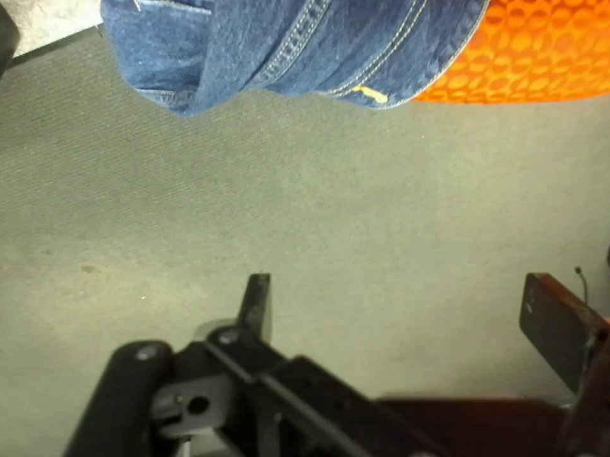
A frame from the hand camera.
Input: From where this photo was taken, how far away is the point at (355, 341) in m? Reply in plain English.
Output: The point at (355, 341) sits about 2.29m away.
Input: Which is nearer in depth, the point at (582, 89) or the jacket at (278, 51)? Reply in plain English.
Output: Pretty sure it's the jacket at (278, 51).
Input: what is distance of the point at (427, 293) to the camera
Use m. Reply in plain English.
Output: The point at (427, 293) sits about 2.11m away.
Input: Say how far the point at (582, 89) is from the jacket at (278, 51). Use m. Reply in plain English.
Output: It comes to 0.23m.
